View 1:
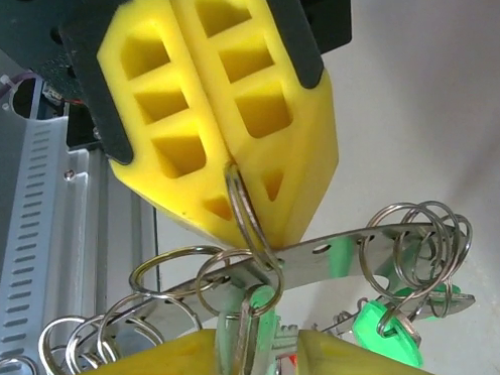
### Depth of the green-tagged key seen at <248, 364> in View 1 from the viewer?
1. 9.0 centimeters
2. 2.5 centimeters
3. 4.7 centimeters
1. 9.0 centimeters

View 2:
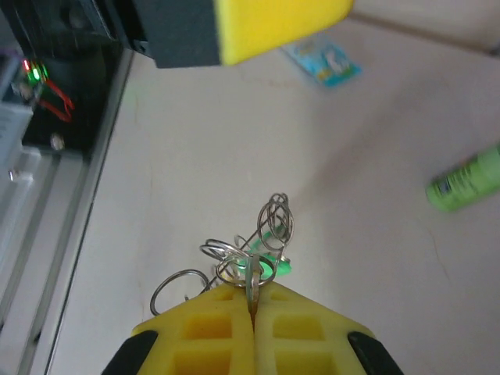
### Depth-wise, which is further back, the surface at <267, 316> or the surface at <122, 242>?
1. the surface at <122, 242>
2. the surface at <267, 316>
1. the surface at <122, 242>

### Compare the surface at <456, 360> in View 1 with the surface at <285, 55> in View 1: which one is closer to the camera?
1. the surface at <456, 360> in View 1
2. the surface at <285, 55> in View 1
2. the surface at <285, 55> in View 1

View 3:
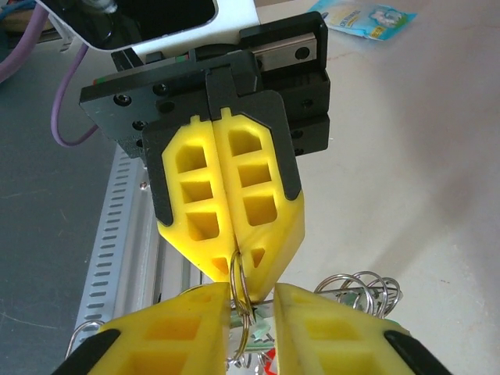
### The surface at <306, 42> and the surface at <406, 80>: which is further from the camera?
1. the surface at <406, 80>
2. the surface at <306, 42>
1. the surface at <406, 80>

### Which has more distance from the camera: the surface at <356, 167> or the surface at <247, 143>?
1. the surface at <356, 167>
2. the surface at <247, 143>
1. the surface at <356, 167>

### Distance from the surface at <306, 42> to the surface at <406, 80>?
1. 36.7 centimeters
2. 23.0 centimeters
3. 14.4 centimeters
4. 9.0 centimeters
1. 36.7 centimeters

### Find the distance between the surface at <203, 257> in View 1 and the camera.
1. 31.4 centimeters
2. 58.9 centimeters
1. 31.4 centimeters

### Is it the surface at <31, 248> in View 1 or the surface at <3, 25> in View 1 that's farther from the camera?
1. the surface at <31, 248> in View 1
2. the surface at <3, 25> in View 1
1. the surface at <31, 248> in View 1

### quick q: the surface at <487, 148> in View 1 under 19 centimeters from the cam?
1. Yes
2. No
2. No

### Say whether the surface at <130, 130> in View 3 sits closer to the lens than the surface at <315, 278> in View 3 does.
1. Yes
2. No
1. Yes

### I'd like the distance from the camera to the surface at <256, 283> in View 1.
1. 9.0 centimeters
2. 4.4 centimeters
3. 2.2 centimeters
1. 9.0 centimeters

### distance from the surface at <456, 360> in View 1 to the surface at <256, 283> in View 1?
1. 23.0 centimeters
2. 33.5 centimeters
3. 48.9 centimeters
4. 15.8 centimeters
1. 23.0 centimeters

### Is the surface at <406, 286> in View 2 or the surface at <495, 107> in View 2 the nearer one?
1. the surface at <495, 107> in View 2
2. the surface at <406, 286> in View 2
2. the surface at <406, 286> in View 2

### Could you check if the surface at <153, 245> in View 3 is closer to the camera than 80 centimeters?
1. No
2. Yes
2. Yes

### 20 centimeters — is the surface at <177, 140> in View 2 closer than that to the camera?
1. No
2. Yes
1. No

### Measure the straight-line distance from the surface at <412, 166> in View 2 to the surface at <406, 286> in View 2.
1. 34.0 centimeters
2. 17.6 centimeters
2. 17.6 centimeters

